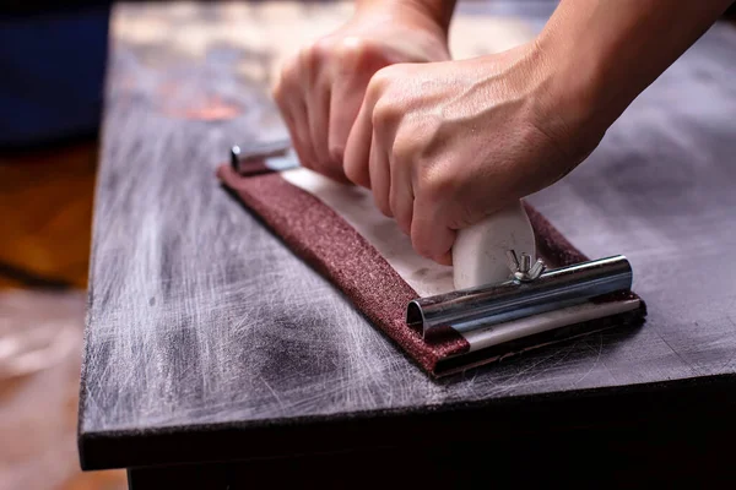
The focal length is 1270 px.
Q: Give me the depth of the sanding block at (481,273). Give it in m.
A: That's 0.589 m.
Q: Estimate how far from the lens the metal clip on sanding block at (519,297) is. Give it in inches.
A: Approximately 22.5 in.
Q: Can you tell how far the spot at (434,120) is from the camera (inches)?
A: Somewhere near 23.3 in.
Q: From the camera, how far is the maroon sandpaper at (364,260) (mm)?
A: I'd say 625 mm.
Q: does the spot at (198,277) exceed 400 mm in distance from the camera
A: Yes
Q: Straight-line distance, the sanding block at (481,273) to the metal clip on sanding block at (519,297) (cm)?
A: Around 2.6 cm.
